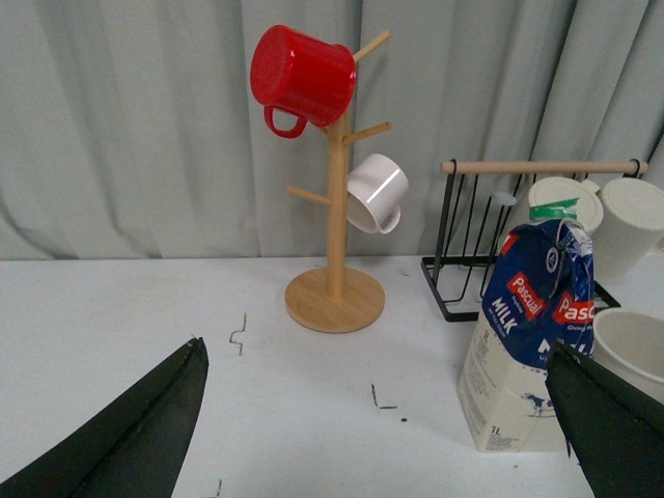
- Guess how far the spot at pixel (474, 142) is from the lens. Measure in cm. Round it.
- It's roughly 53 centimeters from the lens.
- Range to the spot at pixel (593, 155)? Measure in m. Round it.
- Around 0.53 meters.
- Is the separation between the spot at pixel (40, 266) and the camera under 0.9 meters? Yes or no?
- Yes
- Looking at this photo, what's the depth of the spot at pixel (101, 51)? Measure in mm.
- I'd say 435 millimeters.
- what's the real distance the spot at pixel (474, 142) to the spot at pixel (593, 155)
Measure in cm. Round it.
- Straight line: 16 centimeters.
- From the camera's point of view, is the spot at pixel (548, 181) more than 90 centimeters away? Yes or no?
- No
